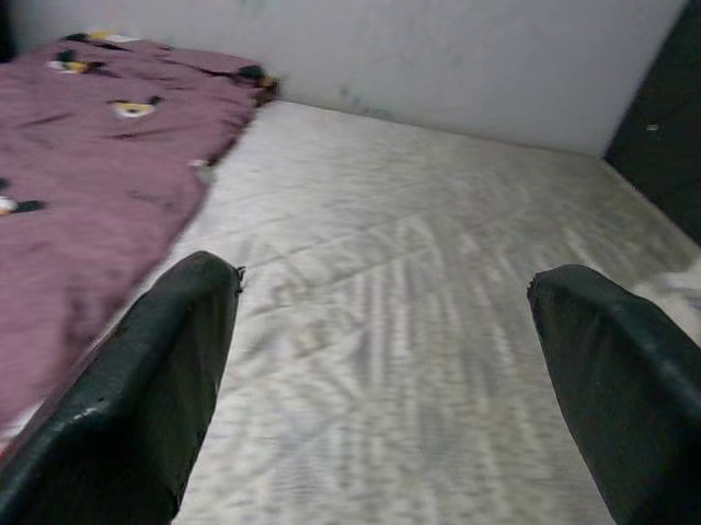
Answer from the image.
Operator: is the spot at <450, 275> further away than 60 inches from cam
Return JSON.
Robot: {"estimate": false}
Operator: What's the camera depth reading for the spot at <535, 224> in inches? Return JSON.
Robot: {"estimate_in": 38.6}
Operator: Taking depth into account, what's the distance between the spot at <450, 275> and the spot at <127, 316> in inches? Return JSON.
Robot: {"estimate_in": 28.8}
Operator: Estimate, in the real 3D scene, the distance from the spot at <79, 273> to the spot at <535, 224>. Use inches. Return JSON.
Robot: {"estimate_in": 33.9}
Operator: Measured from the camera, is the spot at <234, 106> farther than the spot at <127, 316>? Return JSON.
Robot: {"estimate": true}
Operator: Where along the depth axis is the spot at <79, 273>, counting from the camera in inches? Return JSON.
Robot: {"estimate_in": 22.9}
